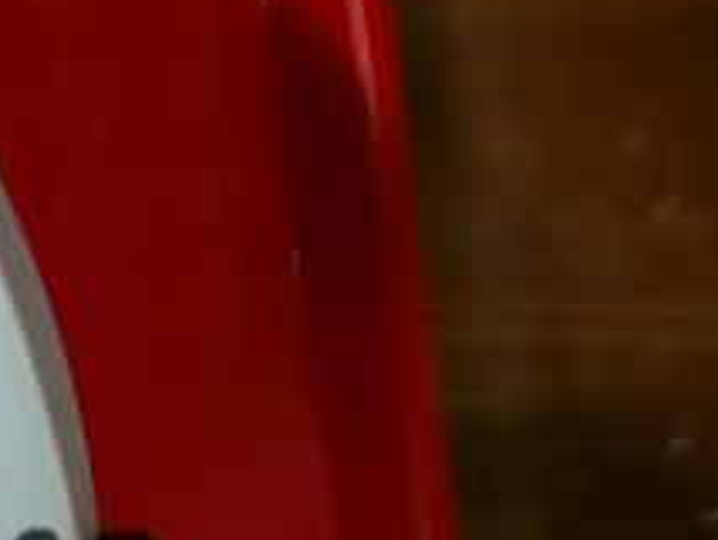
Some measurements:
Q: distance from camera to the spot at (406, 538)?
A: Close to 16.9 centimeters.
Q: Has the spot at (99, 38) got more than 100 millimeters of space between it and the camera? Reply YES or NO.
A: YES
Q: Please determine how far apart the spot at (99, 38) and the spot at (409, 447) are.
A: approx 7.6 centimeters
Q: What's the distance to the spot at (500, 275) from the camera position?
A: Approximately 17.6 centimeters.
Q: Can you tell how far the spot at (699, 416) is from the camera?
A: Depth: 18.1 centimeters.
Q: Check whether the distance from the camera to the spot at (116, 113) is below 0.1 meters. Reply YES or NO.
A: NO
